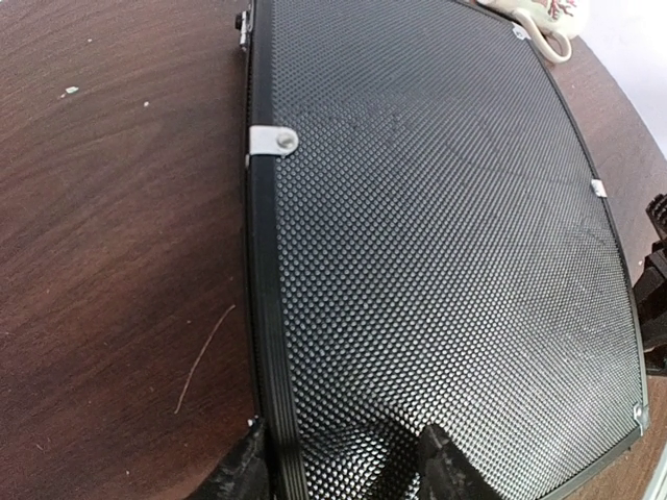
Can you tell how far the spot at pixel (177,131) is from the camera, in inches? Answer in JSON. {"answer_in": 6.5}
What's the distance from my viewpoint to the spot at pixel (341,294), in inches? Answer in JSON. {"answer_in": 3.9}
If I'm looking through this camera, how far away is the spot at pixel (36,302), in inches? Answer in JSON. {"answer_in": 4.6}
